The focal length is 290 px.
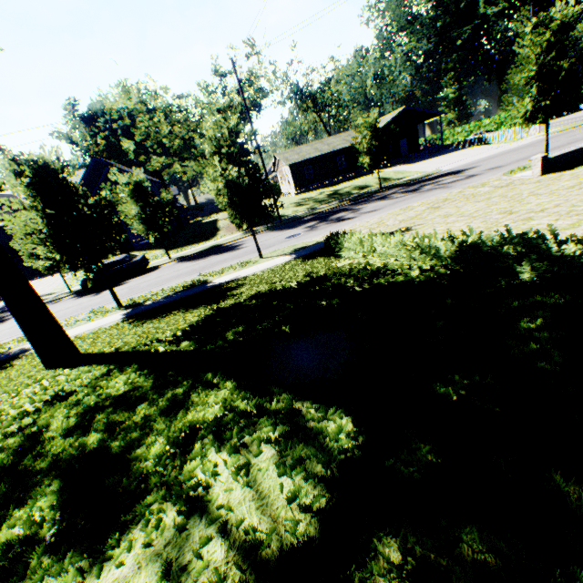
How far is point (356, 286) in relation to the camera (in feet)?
18.9

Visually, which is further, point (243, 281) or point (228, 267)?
point (228, 267)

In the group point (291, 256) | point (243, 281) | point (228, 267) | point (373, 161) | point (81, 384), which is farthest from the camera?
point (373, 161)

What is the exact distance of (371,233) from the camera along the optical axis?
9320 millimetres

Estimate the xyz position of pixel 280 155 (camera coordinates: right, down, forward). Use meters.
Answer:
(-1.69, -20.24, 43.31)

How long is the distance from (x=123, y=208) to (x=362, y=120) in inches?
786

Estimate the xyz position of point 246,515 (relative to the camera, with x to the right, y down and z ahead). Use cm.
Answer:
(-31, 153, 200)

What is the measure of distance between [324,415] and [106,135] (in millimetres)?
88002

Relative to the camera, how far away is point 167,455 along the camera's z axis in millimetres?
2750

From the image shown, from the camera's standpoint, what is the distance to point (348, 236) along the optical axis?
10781mm

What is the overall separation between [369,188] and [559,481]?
3165cm

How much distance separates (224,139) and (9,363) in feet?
39.5

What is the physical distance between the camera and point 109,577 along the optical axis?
1.89 m

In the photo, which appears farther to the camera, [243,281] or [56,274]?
[56,274]

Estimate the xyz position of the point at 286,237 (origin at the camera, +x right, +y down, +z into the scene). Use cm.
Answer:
(-32, -343, 1844)

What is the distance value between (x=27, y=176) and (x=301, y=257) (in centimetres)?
1090

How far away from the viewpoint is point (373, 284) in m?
5.62

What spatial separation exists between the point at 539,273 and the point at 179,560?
4541 mm

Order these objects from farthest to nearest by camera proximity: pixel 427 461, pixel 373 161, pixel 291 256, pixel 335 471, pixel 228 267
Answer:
pixel 373 161 → pixel 228 267 → pixel 291 256 → pixel 335 471 → pixel 427 461

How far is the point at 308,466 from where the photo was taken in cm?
220

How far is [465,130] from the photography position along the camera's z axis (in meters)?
57.1

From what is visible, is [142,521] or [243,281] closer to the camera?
[142,521]

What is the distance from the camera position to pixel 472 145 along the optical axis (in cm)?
3866
